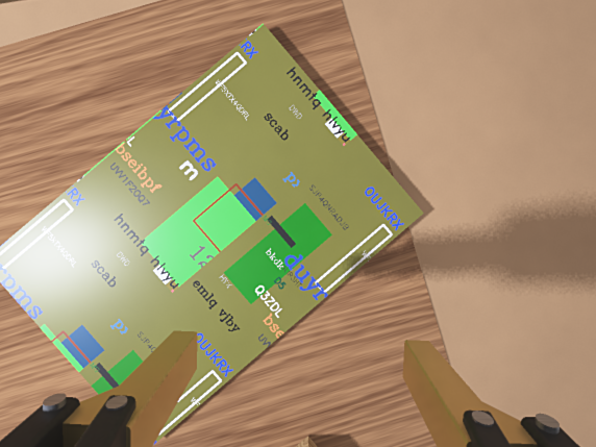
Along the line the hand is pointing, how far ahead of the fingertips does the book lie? 0.081 m
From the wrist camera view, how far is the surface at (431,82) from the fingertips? 0.185 m
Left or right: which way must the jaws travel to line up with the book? left
